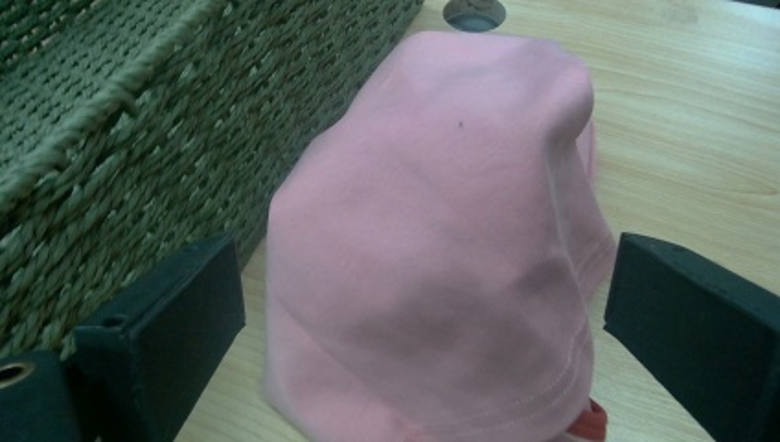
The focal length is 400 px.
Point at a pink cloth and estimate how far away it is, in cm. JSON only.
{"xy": [442, 244], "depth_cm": 13.2}
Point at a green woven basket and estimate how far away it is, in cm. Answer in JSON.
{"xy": [172, 96], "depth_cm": 13.4}
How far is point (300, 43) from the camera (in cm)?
19.0
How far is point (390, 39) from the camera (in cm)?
28.6
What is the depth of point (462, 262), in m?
0.131
